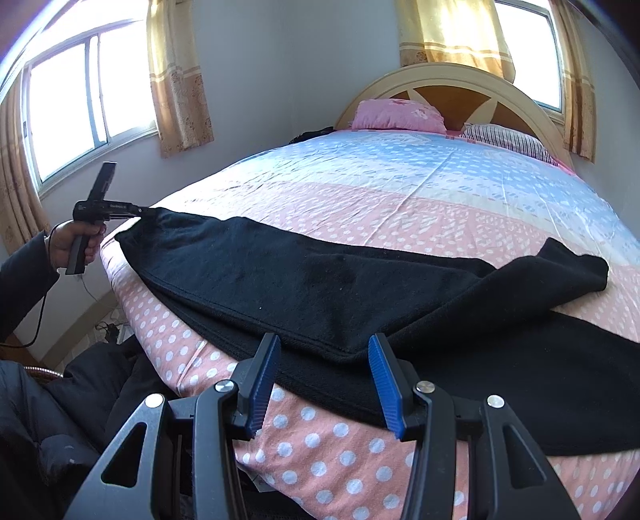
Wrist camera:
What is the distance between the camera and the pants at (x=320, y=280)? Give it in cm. 22.2 cm
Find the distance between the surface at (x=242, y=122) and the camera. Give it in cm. 157.4 cm
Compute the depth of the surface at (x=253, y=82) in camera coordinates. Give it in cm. 148.6 cm
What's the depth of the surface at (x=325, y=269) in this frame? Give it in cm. 23.3 cm
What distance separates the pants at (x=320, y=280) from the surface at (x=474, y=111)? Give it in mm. 1808 mm
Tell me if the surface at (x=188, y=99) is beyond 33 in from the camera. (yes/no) yes
